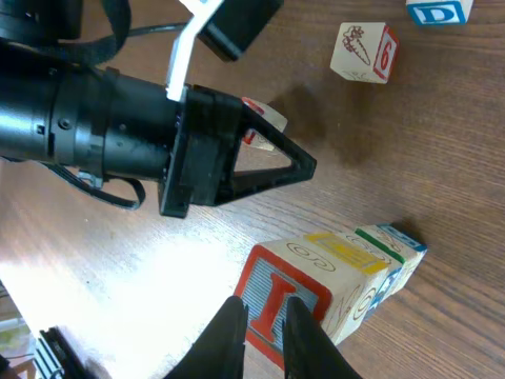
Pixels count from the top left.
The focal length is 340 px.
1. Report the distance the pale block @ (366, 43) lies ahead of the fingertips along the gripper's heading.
15.9cm
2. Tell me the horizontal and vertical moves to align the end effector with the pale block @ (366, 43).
right 6.3cm / up 6.5cm
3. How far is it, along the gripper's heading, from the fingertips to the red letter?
1.5cm
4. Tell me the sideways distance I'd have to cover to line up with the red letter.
right 0.6cm
